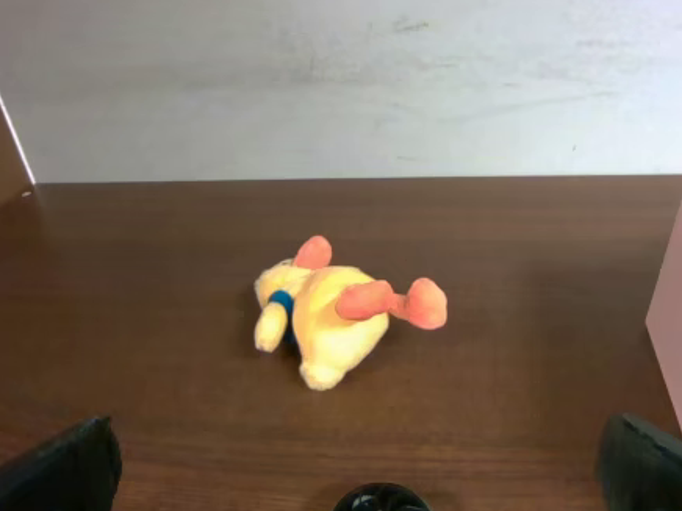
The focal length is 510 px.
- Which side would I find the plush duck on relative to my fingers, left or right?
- left
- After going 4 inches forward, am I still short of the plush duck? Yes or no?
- yes
